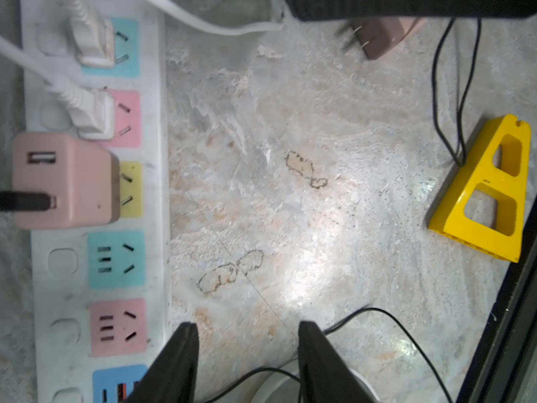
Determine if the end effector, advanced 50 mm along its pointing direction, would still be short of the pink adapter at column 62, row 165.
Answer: no
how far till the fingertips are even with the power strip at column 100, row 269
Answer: 49 mm ahead.
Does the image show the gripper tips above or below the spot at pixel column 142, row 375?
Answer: The gripper tips appear above the spot at pixel column 142, row 375 in the image.
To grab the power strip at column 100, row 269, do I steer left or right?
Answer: Left, judging by the image.
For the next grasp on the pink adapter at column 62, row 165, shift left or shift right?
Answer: I'm going with left.
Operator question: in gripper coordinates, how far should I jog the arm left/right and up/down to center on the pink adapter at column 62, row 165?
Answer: It's 81 mm to the left and 58 mm up.
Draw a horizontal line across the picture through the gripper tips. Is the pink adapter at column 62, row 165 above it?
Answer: Yes.
